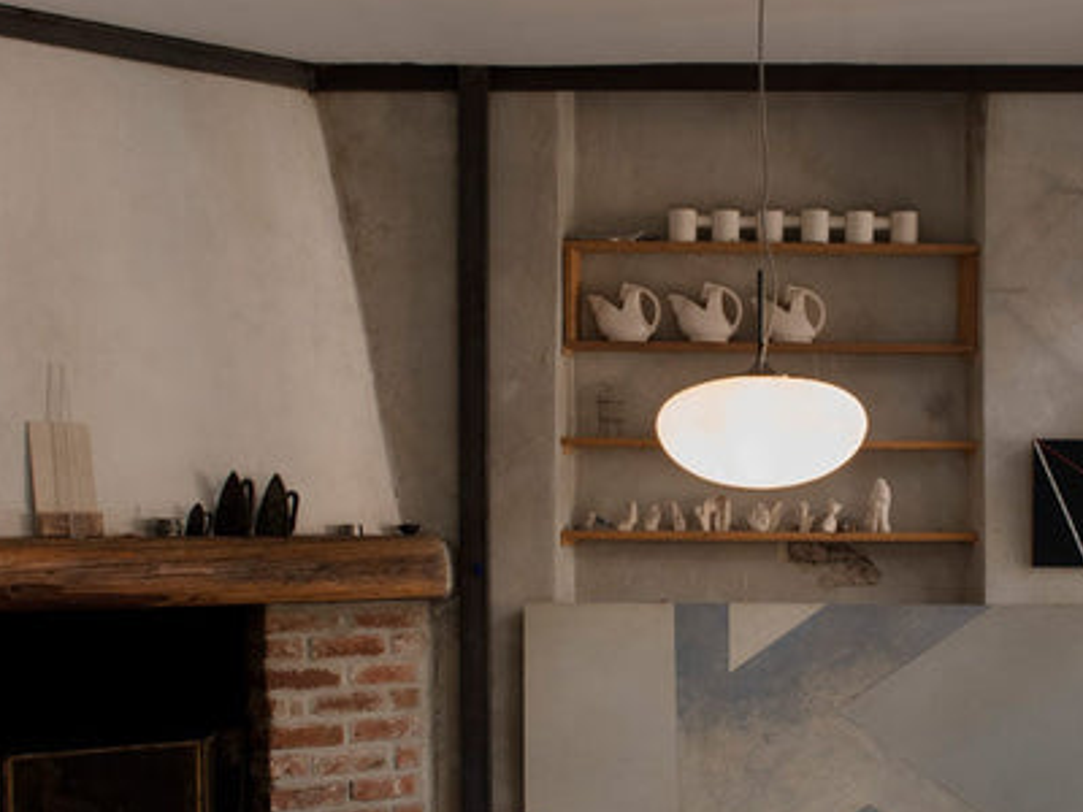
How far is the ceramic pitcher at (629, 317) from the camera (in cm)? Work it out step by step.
Endpoints: (586, 307), (662, 307)
Actual size ~ 22.1 cm
Apparent size = 662 - 586 = 76 px
Focal length ~ 1680 px
Depth = focal length * actual size / apparent size = 1680 * 22.1 / 76 = 488.5 cm
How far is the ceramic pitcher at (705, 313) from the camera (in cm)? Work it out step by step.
Endpoints: (669, 306), (744, 306)
Actual size ~ 21.8 cm
Apparent size = 744 - 669 = 75 px
Depth = focal length * actual size / apparent size = 1680 * 21.8 / 75 = 488.3 cm
